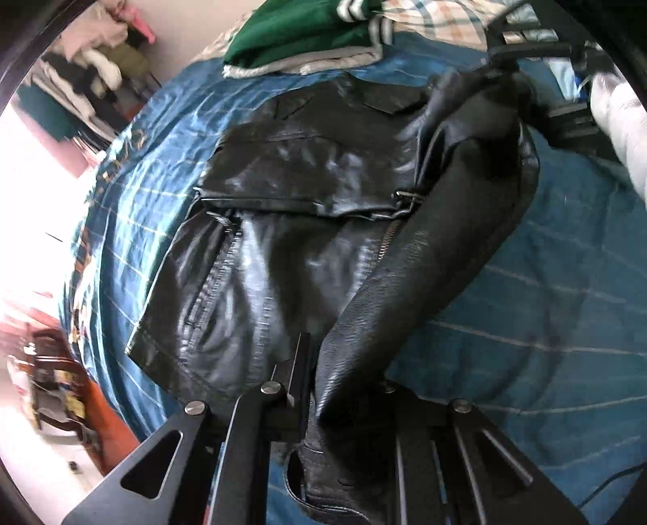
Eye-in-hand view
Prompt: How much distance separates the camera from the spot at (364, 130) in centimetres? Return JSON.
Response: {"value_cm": 27.2}

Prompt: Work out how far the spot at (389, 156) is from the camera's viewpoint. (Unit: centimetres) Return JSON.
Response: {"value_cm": 24.7}

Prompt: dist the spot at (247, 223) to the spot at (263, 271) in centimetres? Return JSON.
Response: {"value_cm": 6.5}

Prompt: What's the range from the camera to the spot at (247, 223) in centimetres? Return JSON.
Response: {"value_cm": 26.5}

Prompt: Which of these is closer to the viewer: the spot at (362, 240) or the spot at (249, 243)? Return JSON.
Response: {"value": "spot at (362, 240)"}

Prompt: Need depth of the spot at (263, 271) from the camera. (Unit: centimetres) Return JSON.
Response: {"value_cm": 23.6}

